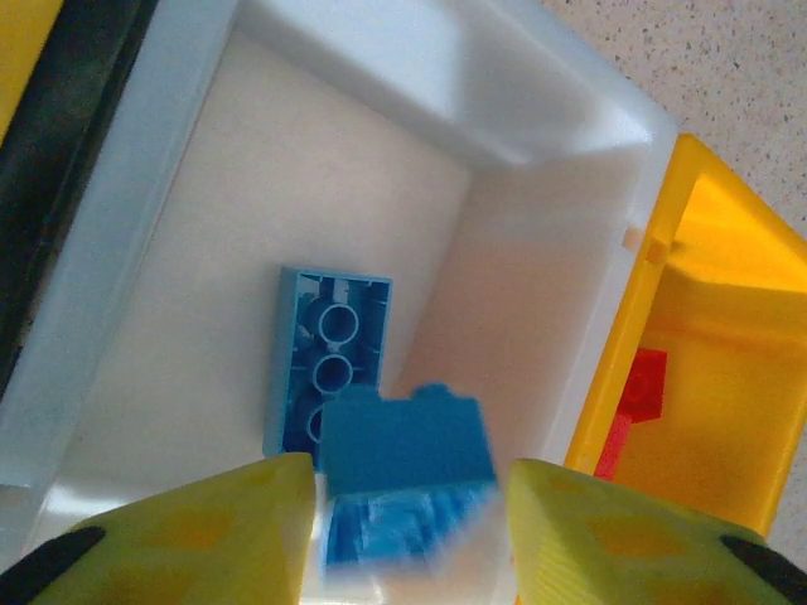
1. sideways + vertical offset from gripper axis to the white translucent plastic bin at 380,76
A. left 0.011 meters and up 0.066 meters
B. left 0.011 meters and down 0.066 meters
A. left 0.011 meters and up 0.066 meters
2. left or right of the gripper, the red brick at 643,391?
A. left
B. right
B. right
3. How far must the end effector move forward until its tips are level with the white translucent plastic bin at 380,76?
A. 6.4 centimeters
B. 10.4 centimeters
B. 10.4 centimeters
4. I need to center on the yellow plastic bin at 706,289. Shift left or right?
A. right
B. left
A. right
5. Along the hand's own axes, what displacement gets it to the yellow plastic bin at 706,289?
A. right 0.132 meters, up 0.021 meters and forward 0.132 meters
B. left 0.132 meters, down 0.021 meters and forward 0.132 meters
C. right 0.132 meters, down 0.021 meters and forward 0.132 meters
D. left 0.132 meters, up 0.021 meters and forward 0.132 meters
C. right 0.132 meters, down 0.021 meters and forward 0.132 meters
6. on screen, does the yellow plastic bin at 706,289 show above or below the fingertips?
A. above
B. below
A. above
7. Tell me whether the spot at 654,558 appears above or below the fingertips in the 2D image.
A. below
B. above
A. below
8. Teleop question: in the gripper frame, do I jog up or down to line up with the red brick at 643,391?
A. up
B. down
B. down
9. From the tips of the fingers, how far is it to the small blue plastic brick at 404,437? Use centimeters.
0.8 centimeters
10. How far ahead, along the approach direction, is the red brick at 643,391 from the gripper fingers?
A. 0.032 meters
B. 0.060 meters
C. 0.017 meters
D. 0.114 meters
D. 0.114 meters
